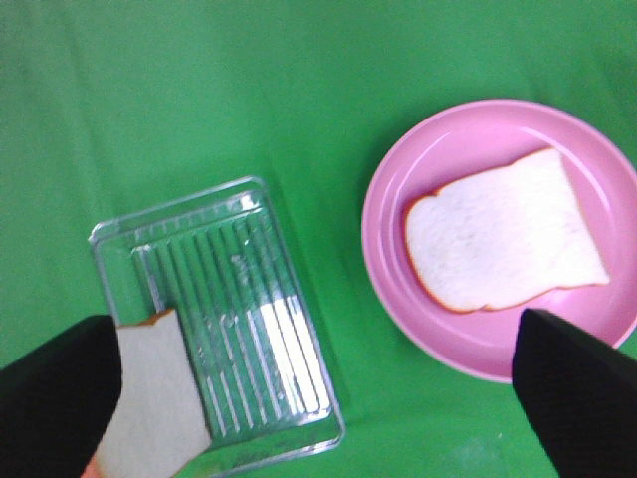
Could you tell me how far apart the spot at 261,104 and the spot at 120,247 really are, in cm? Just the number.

16.6

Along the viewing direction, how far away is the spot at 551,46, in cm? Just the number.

40.5

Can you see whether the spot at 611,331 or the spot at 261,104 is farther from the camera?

spot at 261,104

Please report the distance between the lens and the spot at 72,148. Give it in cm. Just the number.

41.7

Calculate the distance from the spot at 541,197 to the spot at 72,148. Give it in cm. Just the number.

37.9

